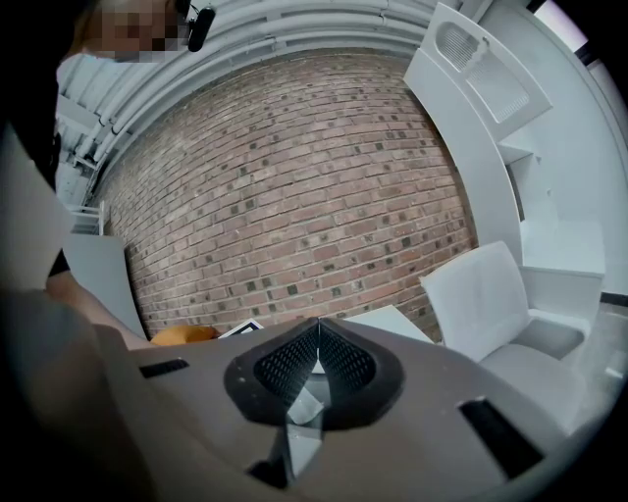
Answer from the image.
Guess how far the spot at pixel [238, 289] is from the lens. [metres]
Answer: It's 0.623 metres away.
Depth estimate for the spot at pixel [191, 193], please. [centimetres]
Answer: I'd say 62.5 centimetres.
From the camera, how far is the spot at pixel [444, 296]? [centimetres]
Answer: About 34.3 centimetres from the camera.
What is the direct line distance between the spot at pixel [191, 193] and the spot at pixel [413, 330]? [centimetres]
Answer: ~112.2 centimetres
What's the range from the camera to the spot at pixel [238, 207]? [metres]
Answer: Roughly 0.619 metres from the viewpoint.
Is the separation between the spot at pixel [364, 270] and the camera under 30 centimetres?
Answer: no
